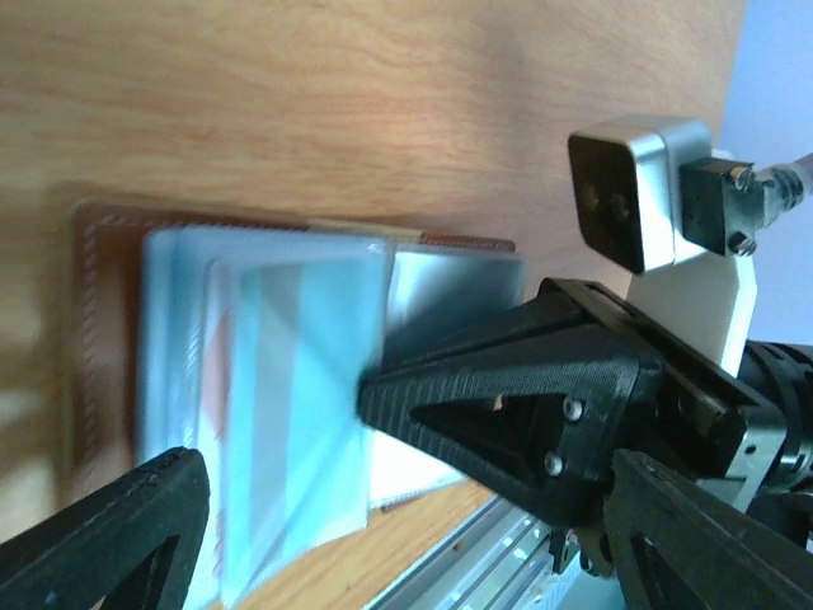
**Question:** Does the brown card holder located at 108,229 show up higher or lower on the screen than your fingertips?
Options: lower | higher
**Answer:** higher

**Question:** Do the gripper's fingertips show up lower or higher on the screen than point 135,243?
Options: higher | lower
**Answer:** lower

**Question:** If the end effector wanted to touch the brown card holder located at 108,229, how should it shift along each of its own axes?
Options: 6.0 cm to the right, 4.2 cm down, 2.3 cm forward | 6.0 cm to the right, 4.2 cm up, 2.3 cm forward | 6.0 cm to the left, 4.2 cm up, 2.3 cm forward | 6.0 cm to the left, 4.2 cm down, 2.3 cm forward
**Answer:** 6.0 cm to the left, 4.2 cm up, 2.3 cm forward

